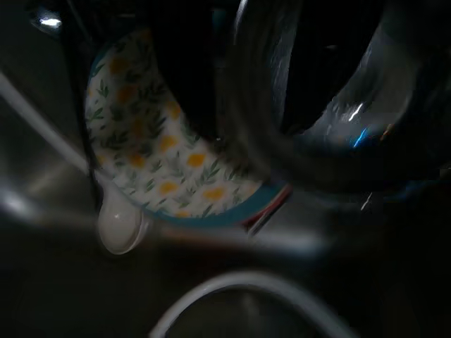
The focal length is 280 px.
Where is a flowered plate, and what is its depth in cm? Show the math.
Location: (154, 155)
Edges: (94, 62), (231, 223)
Size in the image = √((231 − 94)² + (223 − 62)²) = 211 px
Real size ≈ 19.8 cm
Distance from the camera = focal length × real size ÷ size in the image = 280 × 19.8 ÷ 211 = 26.3 cm
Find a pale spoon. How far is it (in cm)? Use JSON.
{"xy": [120, 227], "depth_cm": 32.7}
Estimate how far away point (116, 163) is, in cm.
28.5
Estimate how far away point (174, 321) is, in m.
0.26
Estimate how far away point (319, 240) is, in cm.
31.8
